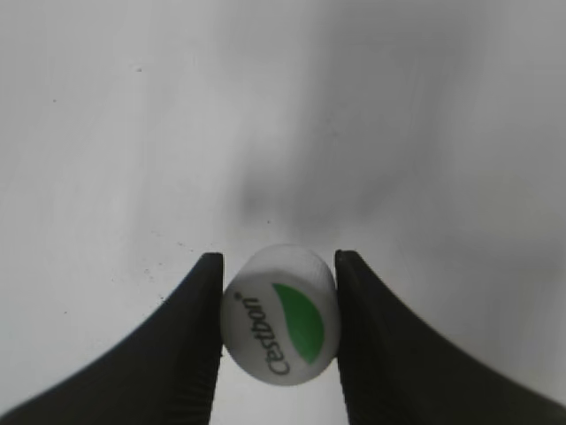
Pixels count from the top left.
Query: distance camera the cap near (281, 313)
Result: approximately 3.9 inches
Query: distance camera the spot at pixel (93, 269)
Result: approximately 6.0 inches
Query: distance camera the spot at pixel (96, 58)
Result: approximately 5.4 inches
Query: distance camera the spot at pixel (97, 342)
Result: approximately 6.2 inches
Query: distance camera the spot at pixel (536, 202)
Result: approximately 5.3 inches
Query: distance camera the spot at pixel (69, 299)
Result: approximately 6.1 inches
